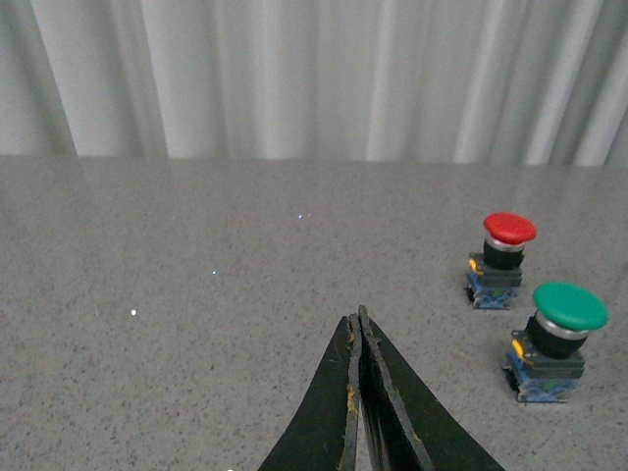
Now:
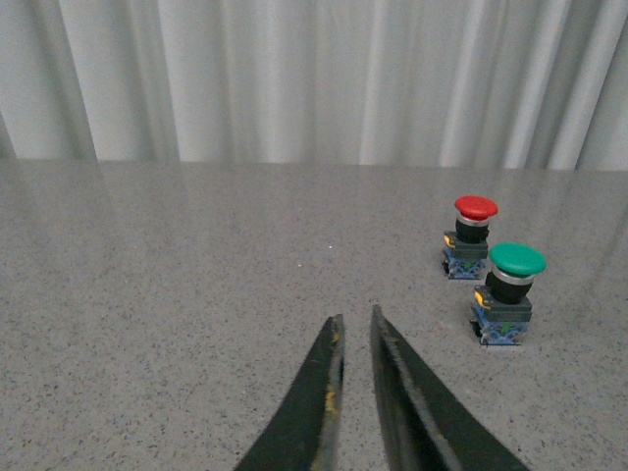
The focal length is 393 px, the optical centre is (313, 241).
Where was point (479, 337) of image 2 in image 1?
[515, 391]
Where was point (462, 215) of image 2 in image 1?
[492, 237]
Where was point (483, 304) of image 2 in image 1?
[523, 357]
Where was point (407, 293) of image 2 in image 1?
[426, 329]
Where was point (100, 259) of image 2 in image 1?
[70, 283]
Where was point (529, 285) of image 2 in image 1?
[583, 339]
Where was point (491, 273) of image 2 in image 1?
[533, 319]
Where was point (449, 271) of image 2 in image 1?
[474, 299]
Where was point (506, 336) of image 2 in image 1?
[550, 392]
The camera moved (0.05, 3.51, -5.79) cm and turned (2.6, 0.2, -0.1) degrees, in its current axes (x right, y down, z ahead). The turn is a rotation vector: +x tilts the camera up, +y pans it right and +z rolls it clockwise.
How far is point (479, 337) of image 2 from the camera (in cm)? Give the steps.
Match in image 1: (515, 391)
Lens distortion: small
Without the rotation = (515, 391) rotated by (-2.6, -0.2, 0.1) degrees = (517, 412)
Disparity in y = 412 - 337 = 75 px
Pixels from centre = 412 - 241 = 171 px
Depth = (focal length * move down - pixels from centre * move ahead) / disparity = (393 * 3.51 - 171 * (-5.79)) / 75 = (1379.43 - (-990.09)) / 75 = 2369.52 / 75 = 31.6 cm
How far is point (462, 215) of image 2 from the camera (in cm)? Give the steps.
Match in image 1: (492, 237)
Lens distortion: small
Without the rotation = (492, 237) rotated by (-2.6, -0.2, 0.1) degrees = (490, 255)
Disparity in y = 255 - 215 = 40 px
Pixels from centre = 255 - 241 = 14 px
Depth = (focal length * move down - pixels from centre * move ahead) / disparity = (393 * 3.51 - 14 * (-5.79)) / 40 = (1379.43 - (-81.06)) / 40 = 1460.49 / 40 = 36.5 cm
